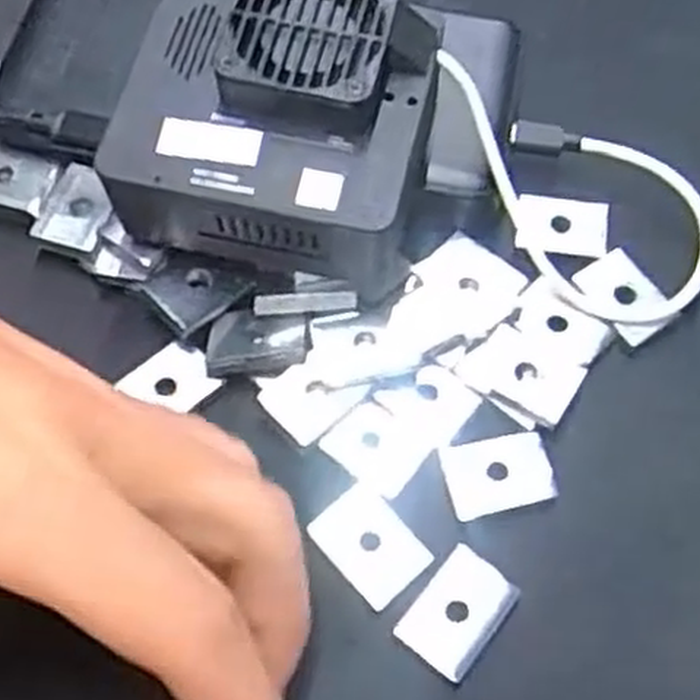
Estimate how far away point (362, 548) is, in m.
0.246
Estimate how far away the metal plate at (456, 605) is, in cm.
24.2
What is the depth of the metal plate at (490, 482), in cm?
25.9
